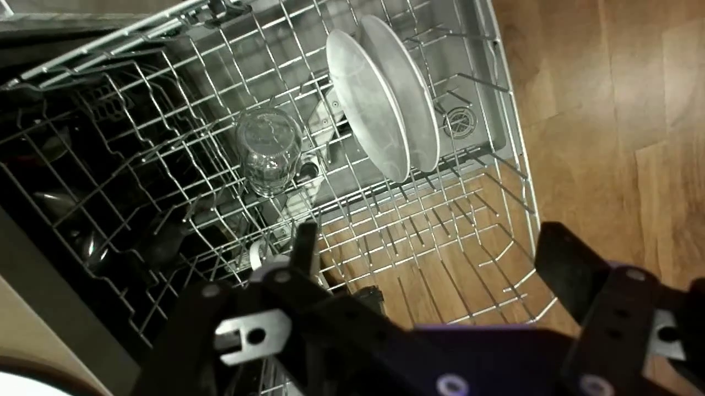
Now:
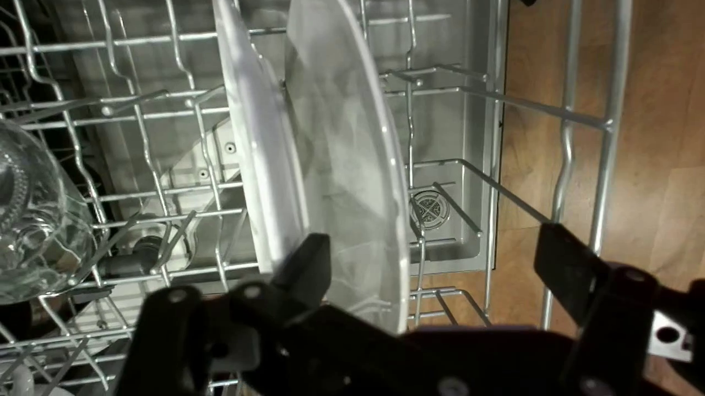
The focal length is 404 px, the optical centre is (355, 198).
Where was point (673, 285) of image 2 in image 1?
[694, 131]
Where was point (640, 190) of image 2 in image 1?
[639, 59]
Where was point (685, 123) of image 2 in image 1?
out of view
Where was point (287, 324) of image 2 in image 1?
on the gripper
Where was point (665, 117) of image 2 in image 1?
out of view
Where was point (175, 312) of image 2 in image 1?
on the gripper
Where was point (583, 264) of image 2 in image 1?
on the gripper
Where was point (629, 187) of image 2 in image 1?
[629, 59]
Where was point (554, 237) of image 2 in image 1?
on the gripper
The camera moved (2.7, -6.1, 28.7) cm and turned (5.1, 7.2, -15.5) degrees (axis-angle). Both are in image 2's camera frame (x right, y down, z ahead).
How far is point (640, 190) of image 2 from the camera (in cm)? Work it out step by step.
Match in image 1: (639, 59)
Lens distortion: small
With the camera's turn undone = (639, 59) rotated by (-5.1, -7.2, 15.5) degrees = (584, 173)
Disparity in x = 584 - 640 = -56 px
Pixels from centre = 584 - 355 = 229 px
Depth = (focal length * move right - pixels from centre * move ahead) / disparity = (404 * 2.7 - 229 * 28.7) / (-56) = (1090.8 - 6572.3) / (-56) = -5481.5 / (-56) = 97.9 cm
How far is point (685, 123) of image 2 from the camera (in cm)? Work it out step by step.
Match in image 1: out of view, so can't triangulate
Estimated depth ~ 92.8 cm
